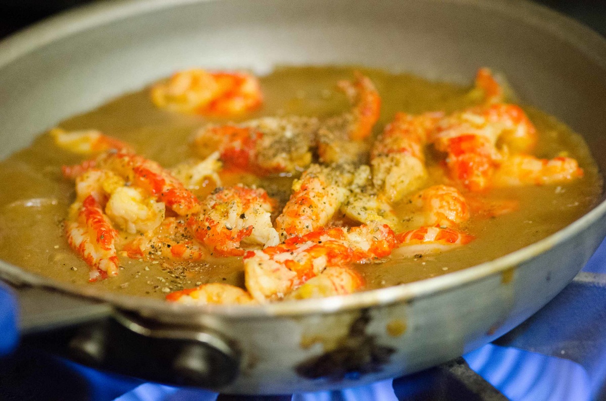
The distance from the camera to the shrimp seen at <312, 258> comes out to 26.4cm.
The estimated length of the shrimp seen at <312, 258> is 5.0cm.
